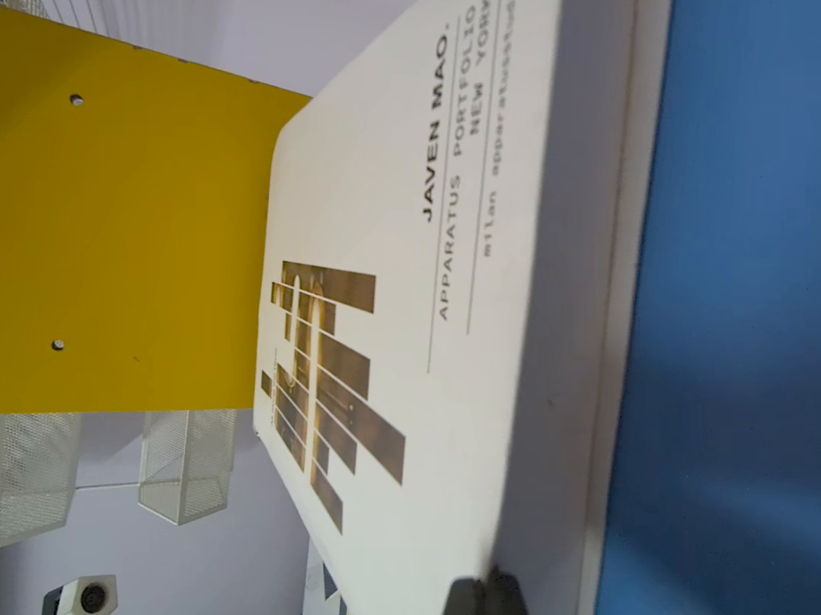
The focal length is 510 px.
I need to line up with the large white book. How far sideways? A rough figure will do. That's 3 mm left.
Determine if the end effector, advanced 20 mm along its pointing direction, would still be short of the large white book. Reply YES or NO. YES
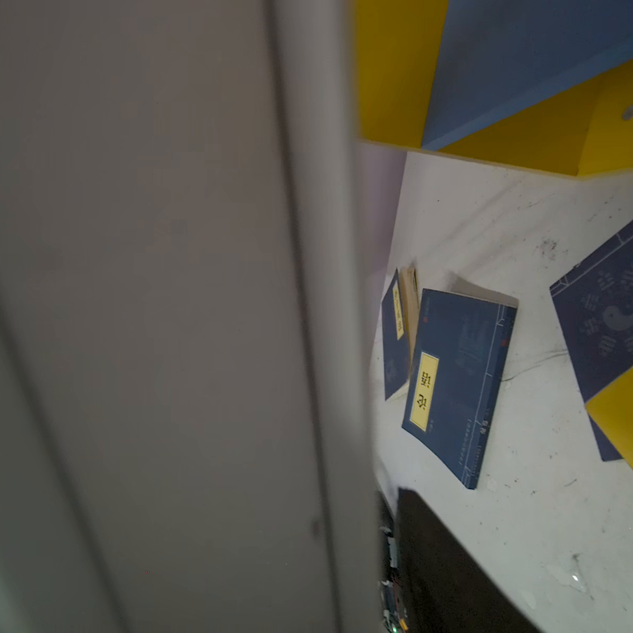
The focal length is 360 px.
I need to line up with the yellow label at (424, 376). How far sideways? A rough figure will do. That's 191 mm right.
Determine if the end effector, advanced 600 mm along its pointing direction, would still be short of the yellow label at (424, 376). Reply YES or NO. NO
